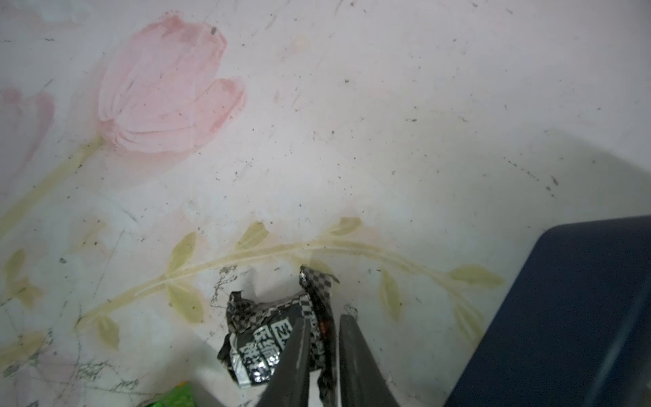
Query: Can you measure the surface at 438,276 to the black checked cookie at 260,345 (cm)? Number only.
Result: 10
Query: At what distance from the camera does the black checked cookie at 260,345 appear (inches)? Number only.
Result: 4
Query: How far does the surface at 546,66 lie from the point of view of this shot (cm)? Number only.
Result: 15
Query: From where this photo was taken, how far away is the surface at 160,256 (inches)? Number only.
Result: 6
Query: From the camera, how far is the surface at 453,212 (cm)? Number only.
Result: 13
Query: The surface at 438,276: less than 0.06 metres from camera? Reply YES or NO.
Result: NO
